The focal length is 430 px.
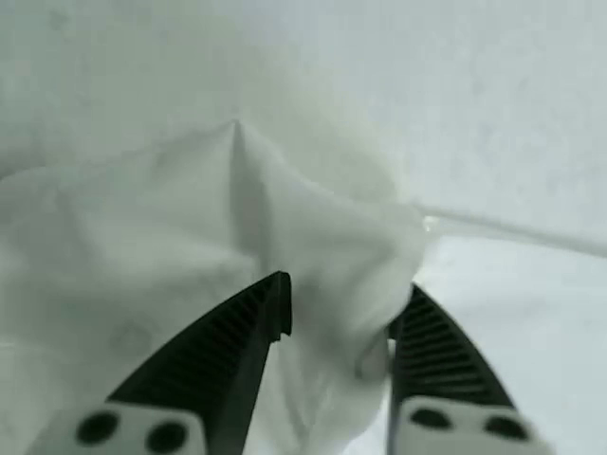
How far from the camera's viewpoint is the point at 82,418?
7.3cm

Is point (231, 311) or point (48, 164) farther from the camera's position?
point (48, 164)

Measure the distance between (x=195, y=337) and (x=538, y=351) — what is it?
0.436ft

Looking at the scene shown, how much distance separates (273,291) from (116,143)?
0.082 m

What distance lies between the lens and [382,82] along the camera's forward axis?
14.4 cm

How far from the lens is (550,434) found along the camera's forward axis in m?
0.175

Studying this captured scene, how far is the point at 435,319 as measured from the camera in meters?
0.110

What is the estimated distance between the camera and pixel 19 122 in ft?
0.509

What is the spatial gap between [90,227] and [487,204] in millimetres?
139

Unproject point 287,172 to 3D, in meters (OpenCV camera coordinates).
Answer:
(-0.009, -0.019, 0.148)

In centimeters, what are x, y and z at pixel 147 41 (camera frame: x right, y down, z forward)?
(-5.6, -6.3, 14.5)

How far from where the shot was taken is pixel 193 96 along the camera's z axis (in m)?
0.149

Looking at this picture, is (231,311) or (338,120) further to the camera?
(338,120)

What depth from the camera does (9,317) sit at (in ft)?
0.525

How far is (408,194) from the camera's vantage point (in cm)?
15.3

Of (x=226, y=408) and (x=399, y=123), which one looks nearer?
(x=226, y=408)

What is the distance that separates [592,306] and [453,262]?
0.179 ft

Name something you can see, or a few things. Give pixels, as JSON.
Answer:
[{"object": "white shirt", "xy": [322, 238]}]
